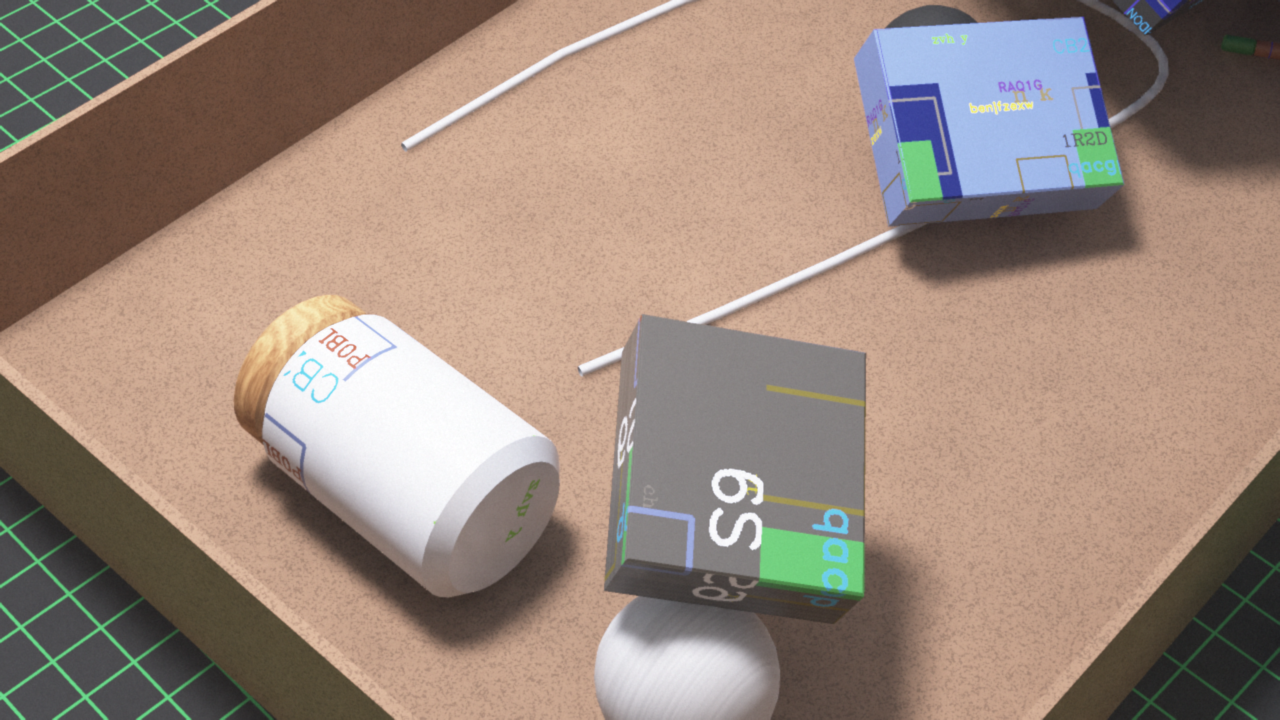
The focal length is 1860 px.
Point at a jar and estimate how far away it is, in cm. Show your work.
Position in the image: (398, 444)
Edges: (256, 340), (531, 547)
Apparent size = √((531 − 256)² + (547 − 340)²) = 344 px
Physical size ≈ 11.5 cm
Distance = focal length × physical size / apparent size = 1860 × 11.5 / 344 = 62.2 cm
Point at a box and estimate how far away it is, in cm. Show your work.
Position in the image: (986, 120)
Edges: (868, 129), (1105, 108)
Apparent size = √((1105 − 868)² + (129 − 108)²) = 238 px
Physical size ≈ 9.2 cm
Distance = focal length × physical size / apparent size = 1860 × 9.2 / 238 = 71.9 cm
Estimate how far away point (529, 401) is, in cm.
67.7
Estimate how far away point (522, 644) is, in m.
0.608
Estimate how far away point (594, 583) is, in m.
0.625
